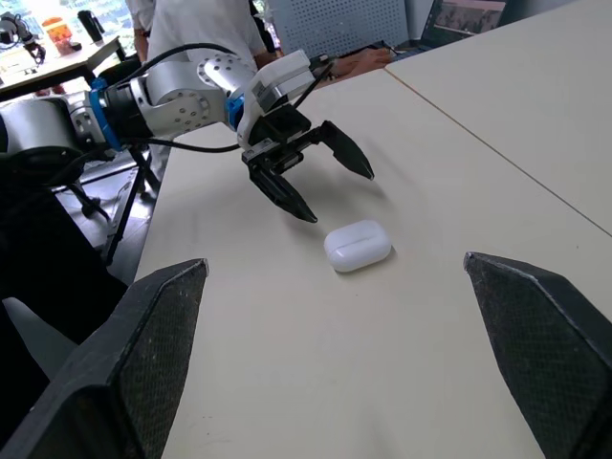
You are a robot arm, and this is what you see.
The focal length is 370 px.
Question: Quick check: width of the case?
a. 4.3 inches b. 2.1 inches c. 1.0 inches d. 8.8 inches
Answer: b. 2.1 inches

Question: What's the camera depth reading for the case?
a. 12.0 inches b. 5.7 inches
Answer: a. 12.0 inches

